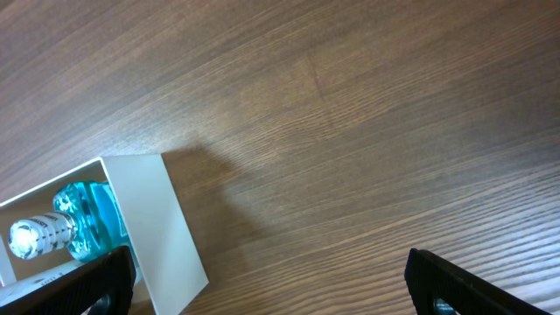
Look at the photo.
**Question:** Is the bottle located at 82,227 positioned less than 20 inches from the arm's fingertips?
**Answer:** Yes.

**Question:** which way to nudge the arm for the box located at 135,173, left or right
**Answer:** left

**Question:** How far should I advance the hand so its fingertips are level with the box?
**Answer:** That'd be 8.3 inches.

